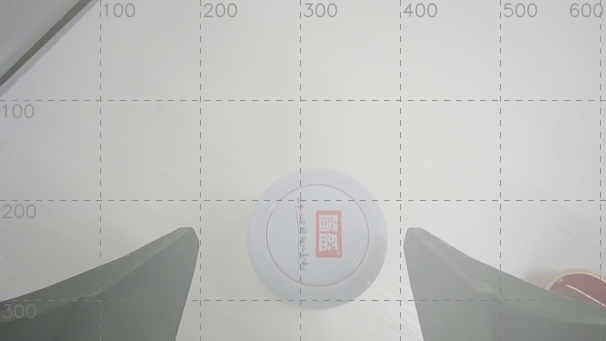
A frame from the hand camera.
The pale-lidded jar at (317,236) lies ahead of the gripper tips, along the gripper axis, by 1.0 centimeters.
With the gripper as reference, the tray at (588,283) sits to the right.
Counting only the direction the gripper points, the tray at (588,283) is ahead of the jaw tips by 3.1 centimeters.
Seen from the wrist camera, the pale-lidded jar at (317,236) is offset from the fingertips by 0.7 centimeters to the right.
